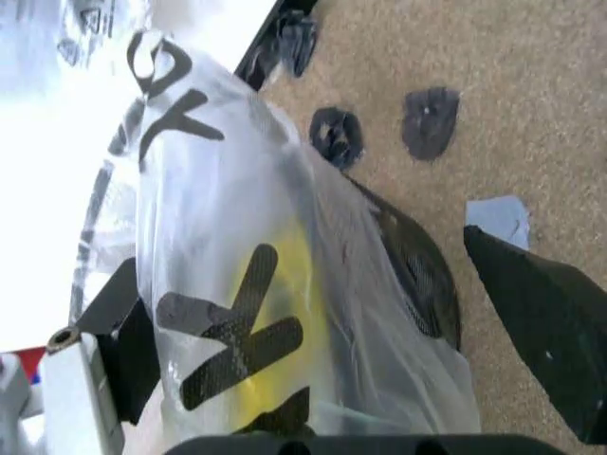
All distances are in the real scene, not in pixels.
- pixel (552, 133) to pixel (19, 36) straight line: 49 centimetres
- pixel (588, 46) to pixel (566, 110) straight line: 4 centimetres
- pixel (273, 83) to pixel (479, 306) straight line: 36 centimetres
- deeper object, pixel (566, 110) vs pixel (462, 133): pixel (462, 133)
